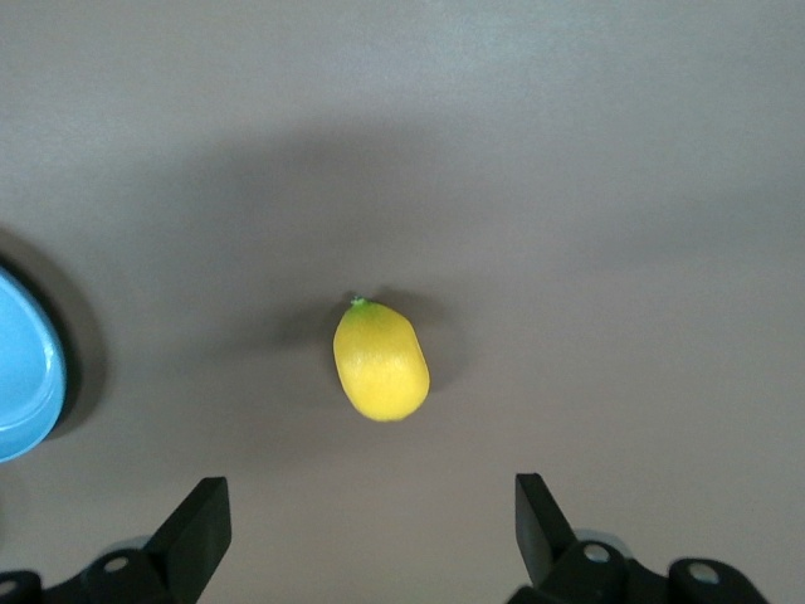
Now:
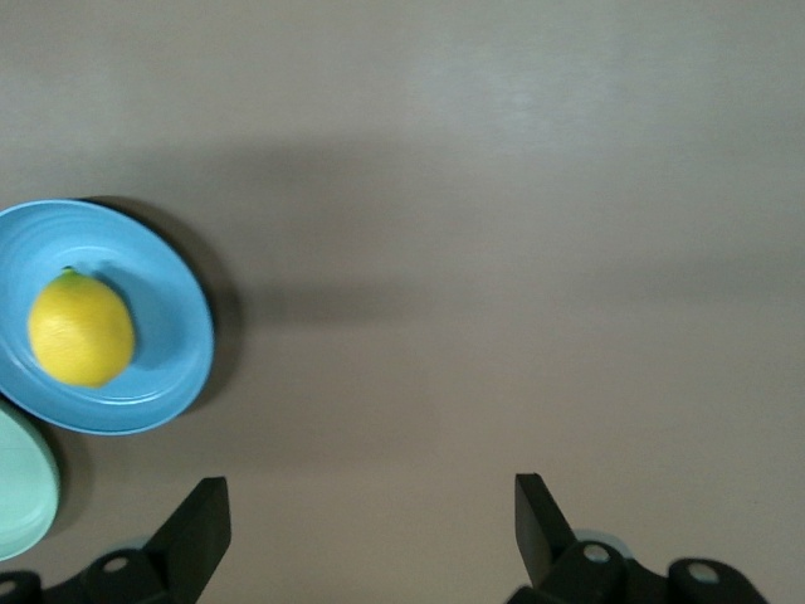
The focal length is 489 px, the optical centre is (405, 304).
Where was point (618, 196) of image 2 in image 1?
[468, 132]
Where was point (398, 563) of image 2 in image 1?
[327, 557]
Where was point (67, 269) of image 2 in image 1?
out of view
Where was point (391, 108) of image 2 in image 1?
[187, 69]
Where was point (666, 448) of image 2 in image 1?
[586, 408]
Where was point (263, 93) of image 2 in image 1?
[42, 73]
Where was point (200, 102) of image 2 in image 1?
out of view
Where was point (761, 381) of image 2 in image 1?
[680, 321]
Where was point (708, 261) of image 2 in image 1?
[590, 192]
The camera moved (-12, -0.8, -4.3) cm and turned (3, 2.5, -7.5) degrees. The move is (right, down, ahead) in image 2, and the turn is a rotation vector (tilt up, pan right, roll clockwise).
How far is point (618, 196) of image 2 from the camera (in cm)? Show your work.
In image 1: (468, 132)
Lens distortion: small
With the camera's turn undone = (468, 132) rotated by (-3, -2.5, 7.5) degrees = (465, 169)
Disparity in x = 465 − 618 = -153 px
Pixels from centre = 465 − 405 = 60 px
Depth = (focal length × move right − pixels from centre × move ahead) / disparity = (489 × (-12) − 60 × (-4.3)) / (-153) = (-5868 − (-258)) / (-153) = -5610 / (-153) = 36.7 cm
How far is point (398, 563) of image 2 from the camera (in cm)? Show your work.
In image 1: (327, 557)
Lens distortion: small
With the camera's turn undone = (327, 557) rotated by (-3, -2.5, 7.5) degrees = (267, 579)
Disparity in x = 267 − 398 = -131 px
Pixels from centre = 267 − 405 = -138 px
Depth = (focal length × move right − pixels from centre × move ahead) / disparity = (489 × (-12) − (-138) × (-4.3)) / (-131) = (-5868 − 593.4) / (-131) = -6461.4 / (-131) = 49.3 cm
